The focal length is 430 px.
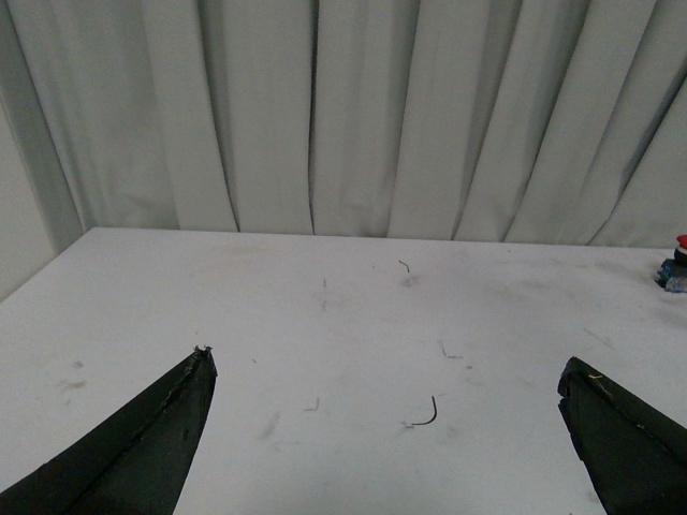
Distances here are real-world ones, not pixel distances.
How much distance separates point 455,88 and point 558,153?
0.178 metres

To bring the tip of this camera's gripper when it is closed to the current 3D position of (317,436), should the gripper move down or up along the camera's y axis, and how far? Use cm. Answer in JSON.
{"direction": "down", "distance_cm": 13.1}

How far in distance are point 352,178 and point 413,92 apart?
0.149m

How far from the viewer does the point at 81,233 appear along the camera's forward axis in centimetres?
68.1

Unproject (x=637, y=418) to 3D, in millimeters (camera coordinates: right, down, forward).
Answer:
(54, 29, 78)

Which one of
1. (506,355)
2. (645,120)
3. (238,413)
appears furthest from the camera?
(645,120)

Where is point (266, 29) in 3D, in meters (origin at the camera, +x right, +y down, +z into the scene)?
(-0.093, -0.280, 0.508)

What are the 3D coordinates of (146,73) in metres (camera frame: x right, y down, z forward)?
(-0.260, -0.250, 0.558)

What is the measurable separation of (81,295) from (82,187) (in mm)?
205

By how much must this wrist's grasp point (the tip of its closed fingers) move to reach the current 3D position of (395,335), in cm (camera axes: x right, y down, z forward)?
(5.1, 6.2, 39.8)

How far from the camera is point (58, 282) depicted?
56.7 cm

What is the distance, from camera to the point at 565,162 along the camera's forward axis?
598 mm

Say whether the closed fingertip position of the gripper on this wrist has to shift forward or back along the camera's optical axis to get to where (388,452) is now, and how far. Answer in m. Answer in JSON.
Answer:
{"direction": "forward", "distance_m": 0.264}

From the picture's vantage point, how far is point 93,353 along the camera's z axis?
0.456 metres

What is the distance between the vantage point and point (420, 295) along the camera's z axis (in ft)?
1.871

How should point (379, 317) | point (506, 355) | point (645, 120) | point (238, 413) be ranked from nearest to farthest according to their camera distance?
point (238, 413)
point (506, 355)
point (379, 317)
point (645, 120)

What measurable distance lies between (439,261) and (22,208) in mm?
577

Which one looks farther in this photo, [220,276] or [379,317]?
[220,276]

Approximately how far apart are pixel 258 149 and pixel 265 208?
100 mm

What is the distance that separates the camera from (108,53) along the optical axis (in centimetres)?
54.0

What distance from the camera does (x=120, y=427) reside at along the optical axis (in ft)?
0.234

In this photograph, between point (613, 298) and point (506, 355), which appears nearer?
point (506, 355)

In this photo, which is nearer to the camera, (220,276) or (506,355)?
(506,355)

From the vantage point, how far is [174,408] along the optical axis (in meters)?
0.080

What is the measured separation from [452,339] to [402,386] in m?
0.100

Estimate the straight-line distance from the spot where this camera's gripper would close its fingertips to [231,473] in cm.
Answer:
30.0

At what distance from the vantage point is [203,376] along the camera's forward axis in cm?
9.3
